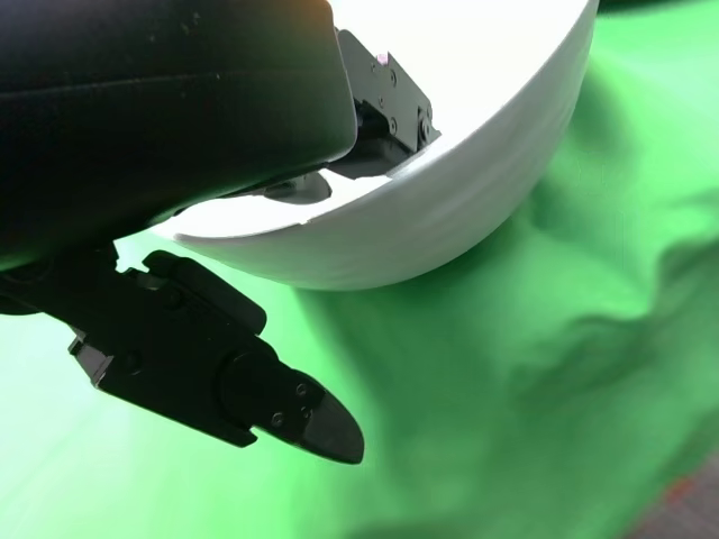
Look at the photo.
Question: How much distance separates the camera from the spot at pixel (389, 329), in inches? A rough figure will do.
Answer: Estimated at 8 in.

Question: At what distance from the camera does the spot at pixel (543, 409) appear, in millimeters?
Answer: Maybe 161 mm.

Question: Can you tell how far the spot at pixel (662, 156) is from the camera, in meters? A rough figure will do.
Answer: Roughly 0.18 m.

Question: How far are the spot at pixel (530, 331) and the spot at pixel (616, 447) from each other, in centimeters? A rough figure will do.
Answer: I'd say 5 cm.

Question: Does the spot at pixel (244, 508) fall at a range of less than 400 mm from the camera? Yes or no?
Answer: Yes.

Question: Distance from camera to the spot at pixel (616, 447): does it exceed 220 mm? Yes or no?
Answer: No.

